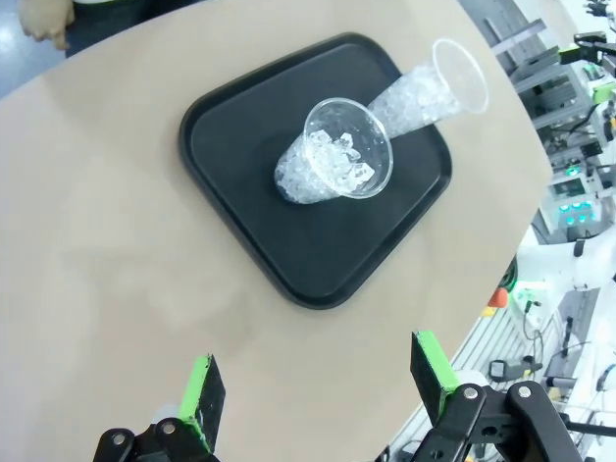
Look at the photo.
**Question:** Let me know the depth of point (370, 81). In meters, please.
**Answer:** About 0.465 m

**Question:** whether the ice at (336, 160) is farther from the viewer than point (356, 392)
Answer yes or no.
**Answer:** No

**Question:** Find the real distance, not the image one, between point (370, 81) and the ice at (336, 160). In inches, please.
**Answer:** About 8.4 in

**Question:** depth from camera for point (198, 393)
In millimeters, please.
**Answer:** About 106 mm

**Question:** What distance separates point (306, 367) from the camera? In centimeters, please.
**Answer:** About 37.6 cm

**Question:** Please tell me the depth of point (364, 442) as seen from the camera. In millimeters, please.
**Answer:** About 399 mm

